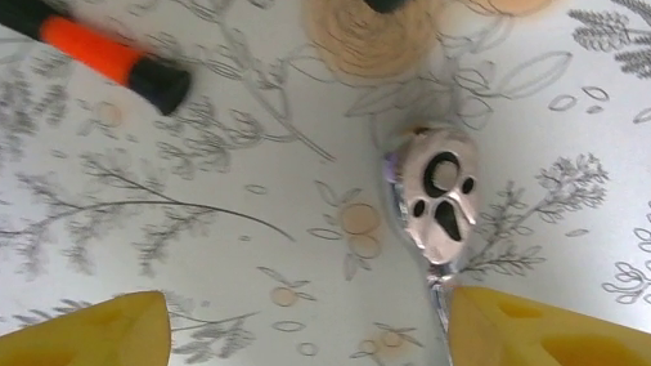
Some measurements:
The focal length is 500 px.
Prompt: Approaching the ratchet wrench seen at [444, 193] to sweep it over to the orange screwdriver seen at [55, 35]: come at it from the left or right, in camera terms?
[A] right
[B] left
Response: A

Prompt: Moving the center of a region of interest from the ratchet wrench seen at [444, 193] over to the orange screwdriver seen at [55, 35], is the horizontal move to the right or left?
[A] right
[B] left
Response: B

